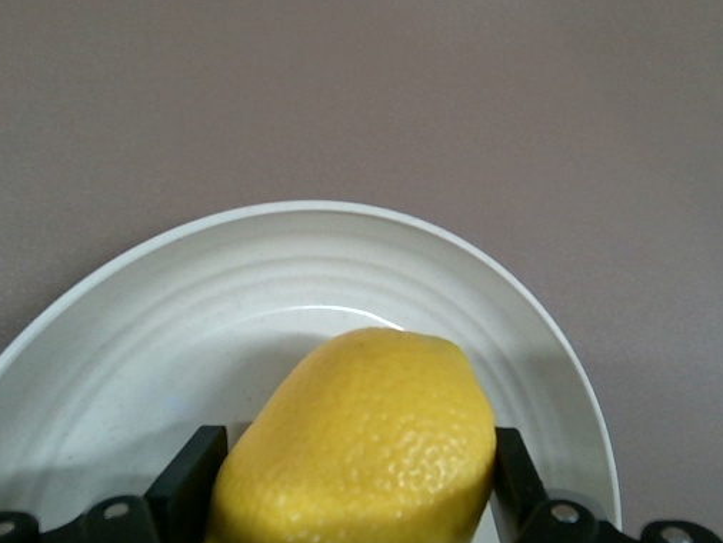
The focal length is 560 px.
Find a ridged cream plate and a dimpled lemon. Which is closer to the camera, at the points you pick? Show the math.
Ridged cream plate: at (177, 340), depth ≈ 15.5 cm
Dimpled lemon: at (352, 487), depth ≈ 11.2 cm
Comparison: 11.2 < 15.5
Closer: dimpled lemon
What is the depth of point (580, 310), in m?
0.225
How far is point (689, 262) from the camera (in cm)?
25.4
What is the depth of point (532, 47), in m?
0.237
